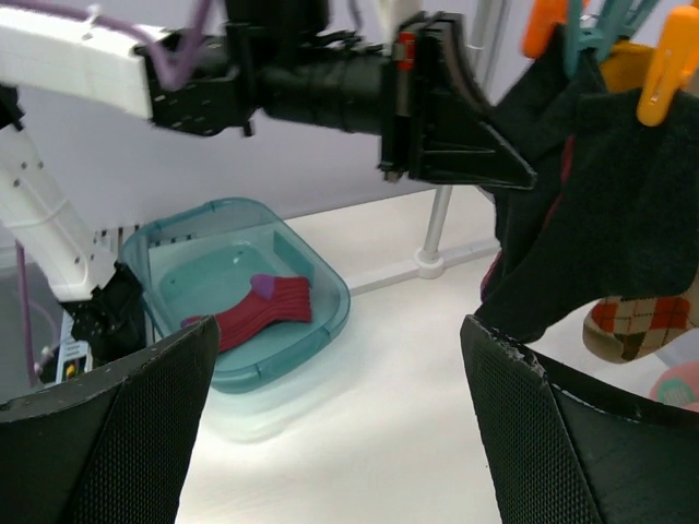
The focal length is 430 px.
Prompt: Project the fingertip-to-orange clip seen at (675, 57) vector onto the approach axis: how long is it in meters?
Response: 0.137

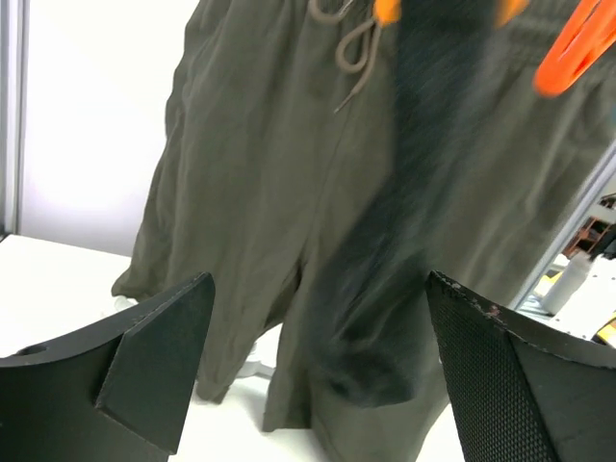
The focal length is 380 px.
Prompt: Project the fingertip-to-orange clip seen at (587, 36) vector onto the approach axis: how long is it in meters?
Response: 0.112

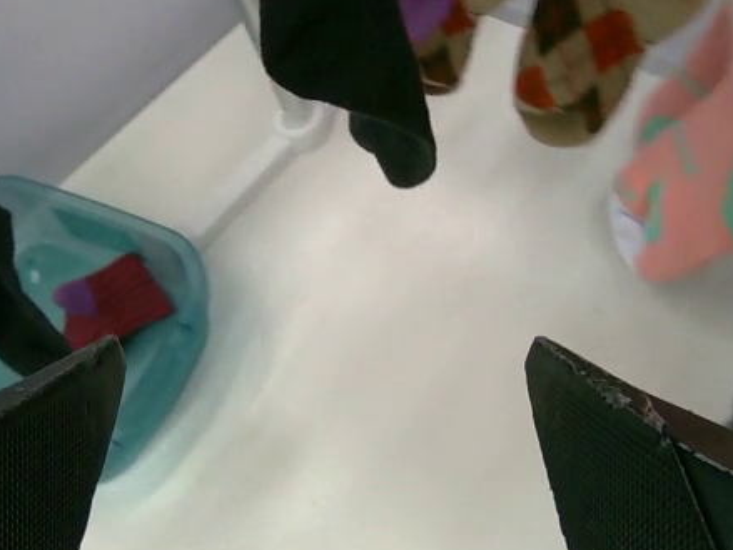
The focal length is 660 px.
Prompt: Project the fingertip-to-pink sock seen at (723, 171) vector onto the approach axis: how long is it in meters?
Response: 0.205

